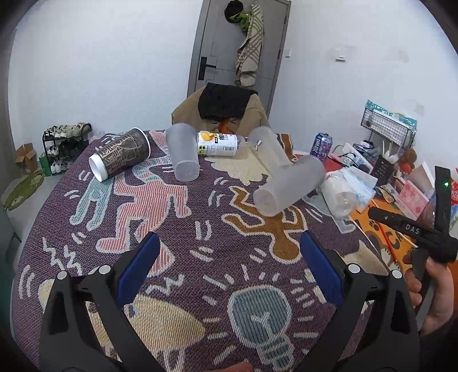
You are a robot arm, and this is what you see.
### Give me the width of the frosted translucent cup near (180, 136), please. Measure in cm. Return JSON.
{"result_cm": 6.4}

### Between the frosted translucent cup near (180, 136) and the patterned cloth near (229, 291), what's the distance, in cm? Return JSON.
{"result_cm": 34.6}

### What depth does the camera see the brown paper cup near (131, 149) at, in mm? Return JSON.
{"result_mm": 340}

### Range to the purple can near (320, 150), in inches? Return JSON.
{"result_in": 21.1}

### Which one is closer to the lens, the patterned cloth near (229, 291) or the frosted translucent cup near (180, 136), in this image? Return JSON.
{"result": "patterned cloth"}

